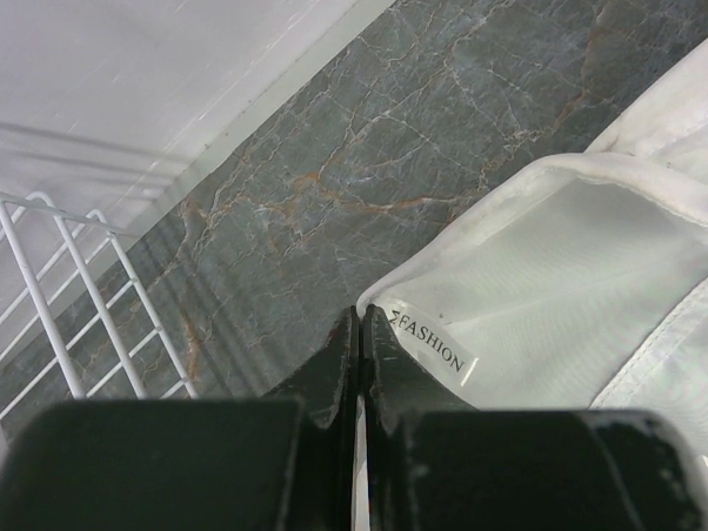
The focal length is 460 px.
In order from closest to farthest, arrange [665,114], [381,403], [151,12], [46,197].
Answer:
[381,403], [665,114], [151,12], [46,197]

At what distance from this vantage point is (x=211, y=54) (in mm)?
221

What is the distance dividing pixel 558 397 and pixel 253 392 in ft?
0.452

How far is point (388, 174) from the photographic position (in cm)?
20.4

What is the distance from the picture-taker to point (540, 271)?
0.160m

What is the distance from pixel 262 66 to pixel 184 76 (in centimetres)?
4.0

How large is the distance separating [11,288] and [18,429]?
0.296 feet

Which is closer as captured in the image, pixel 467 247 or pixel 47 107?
pixel 467 247

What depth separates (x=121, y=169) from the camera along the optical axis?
0.251 m

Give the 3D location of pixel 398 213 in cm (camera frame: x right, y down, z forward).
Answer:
(1.9, -2.3, 20.1)

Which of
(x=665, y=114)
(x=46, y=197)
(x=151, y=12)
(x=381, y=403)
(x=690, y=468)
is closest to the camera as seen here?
(x=690, y=468)

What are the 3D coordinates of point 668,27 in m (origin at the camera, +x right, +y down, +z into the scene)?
(0.116, -0.088, 0.163)

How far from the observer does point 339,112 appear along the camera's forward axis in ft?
0.707

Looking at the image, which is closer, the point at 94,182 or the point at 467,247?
the point at 467,247

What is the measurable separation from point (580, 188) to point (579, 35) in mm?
73

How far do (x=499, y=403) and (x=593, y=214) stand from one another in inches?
2.95

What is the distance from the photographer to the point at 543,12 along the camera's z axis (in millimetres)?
181

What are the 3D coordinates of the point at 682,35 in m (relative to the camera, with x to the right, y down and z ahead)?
(0.120, -0.084, 0.161)

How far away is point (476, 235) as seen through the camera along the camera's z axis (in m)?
0.160

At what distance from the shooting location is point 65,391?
277 mm

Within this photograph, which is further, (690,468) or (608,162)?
(608,162)

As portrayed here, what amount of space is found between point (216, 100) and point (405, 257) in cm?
13.5

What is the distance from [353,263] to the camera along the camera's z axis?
20.8cm
